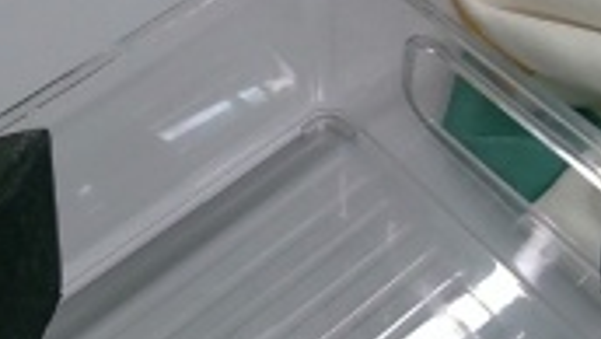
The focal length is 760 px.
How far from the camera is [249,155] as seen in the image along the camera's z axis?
0.24 metres

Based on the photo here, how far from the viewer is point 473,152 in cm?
22.8

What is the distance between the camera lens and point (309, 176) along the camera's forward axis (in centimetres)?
23.8

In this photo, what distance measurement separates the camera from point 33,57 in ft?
0.90

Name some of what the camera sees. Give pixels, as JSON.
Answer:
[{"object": "clear tray", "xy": [263, 43]}]

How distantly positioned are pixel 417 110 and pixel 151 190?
0.09m

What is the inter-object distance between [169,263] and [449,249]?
3.22 inches

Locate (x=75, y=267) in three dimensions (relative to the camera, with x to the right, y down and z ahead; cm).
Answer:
(-6.8, 2.9, 22.7)

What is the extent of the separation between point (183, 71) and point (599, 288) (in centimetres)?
14.8

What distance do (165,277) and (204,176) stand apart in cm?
3.6

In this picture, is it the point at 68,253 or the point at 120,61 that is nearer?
the point at 68,253

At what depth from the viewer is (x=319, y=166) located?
0.788ft

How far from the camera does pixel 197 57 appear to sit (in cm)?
26.8

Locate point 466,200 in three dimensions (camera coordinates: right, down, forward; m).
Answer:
(0.049, 0.009, 0.230)

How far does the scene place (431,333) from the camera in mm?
210

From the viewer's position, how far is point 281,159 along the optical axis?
0.796 ft

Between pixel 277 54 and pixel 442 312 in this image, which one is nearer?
pixel 442 312
